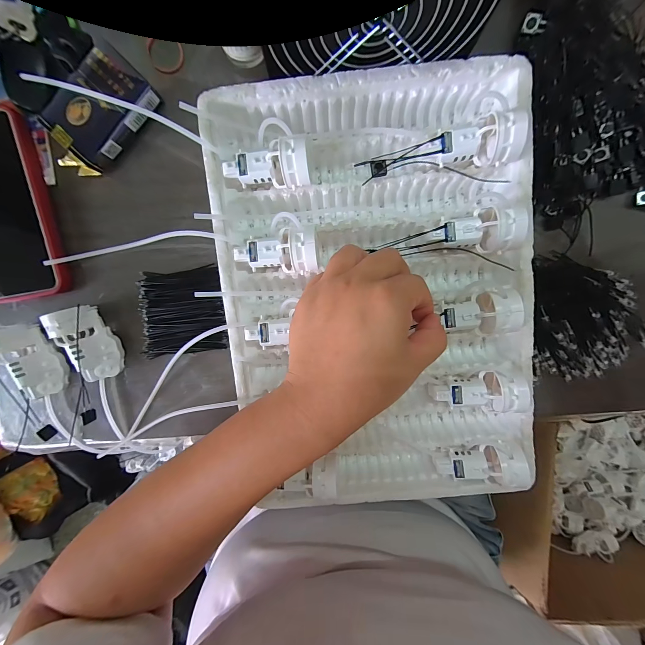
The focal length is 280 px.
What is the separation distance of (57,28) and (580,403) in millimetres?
625

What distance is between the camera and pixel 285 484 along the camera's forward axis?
0.799 feet

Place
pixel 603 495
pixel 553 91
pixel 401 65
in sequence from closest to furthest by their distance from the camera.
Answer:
pixel 401 65 → pixel 553 91 → pixel 603 495

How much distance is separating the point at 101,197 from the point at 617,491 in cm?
84.8

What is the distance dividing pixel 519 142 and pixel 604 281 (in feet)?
0.530

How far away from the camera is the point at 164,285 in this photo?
0.875 feet

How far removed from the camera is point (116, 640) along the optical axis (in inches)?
6.75

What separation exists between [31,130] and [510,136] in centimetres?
39.5

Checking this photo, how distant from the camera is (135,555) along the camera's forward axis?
176mm

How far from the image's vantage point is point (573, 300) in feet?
0.833

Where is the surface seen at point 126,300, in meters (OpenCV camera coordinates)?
(-0.192, -0.021, 0.279)

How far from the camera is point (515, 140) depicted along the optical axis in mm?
199

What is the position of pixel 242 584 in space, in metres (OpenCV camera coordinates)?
(-0.074, 0.242, 0.263)

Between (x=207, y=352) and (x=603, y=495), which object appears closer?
(x=207, y=352)

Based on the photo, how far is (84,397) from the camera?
0.264 metres

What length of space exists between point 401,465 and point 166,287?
0.280 meters

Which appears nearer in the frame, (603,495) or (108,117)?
(108,117)

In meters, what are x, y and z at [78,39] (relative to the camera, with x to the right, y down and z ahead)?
(-0.196, -0.228, 0.229)

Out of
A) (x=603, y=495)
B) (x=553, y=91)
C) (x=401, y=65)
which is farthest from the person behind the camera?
(x=603, y=495)

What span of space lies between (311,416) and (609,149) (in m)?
0.319

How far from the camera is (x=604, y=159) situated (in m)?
0.237

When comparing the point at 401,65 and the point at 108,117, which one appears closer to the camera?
the point at 401,65

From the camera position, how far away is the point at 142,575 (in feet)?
0.582
